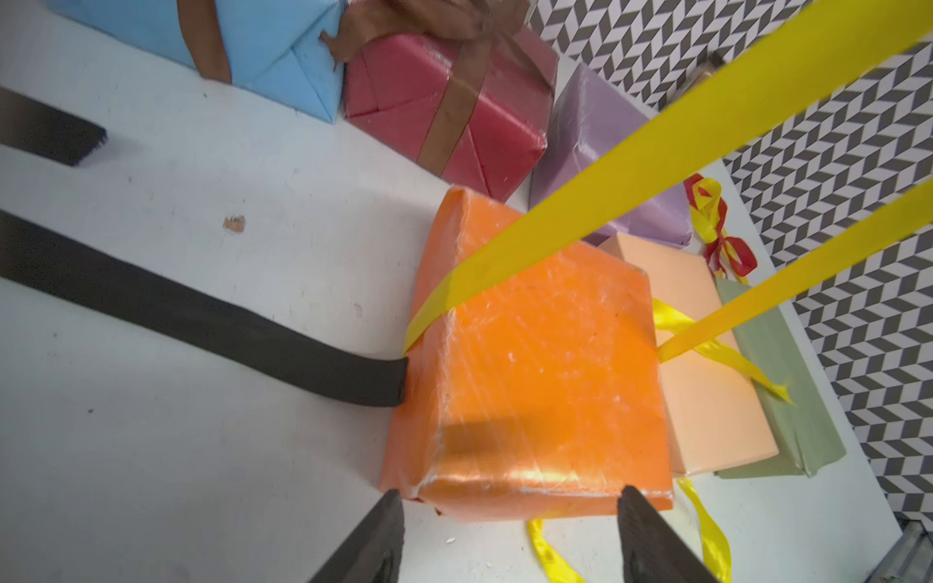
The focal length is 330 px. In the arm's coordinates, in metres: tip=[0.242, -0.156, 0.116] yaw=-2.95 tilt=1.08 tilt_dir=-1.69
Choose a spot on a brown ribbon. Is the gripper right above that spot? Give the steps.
Brown ribbon: pixel (199, 23)
Spot straight below the gripper: (452, 492)
Offset right in the picture: about -0.149 m
Offset up in the picture: about 0.210 m
Picture right, in the arm's axes = (cos(yaw), sin(yaw)) = (cos(-2.95), sin(-2.95)) = (-0.982, -0.190)
Picture up, in the arm's axes = (-sin(yaw), cos(yaw)) = (0.190, -0.982)
Move = offset right * picture right + offset up * picture up = -0.149 * (-0.982, -0.190) + 0.210 * (0.190, -0.982) = (0.186, -0.178) m
Goal = tip + move = (0.242, -0.156) + (0.186, -0.178) = (0.428, -0.334) m
Length of the move = sqrt(0.186^2 + (-0.178)^2) = 0.257 m
Lined up (within 0.02 m)? 0.257 >= 0.02, so no
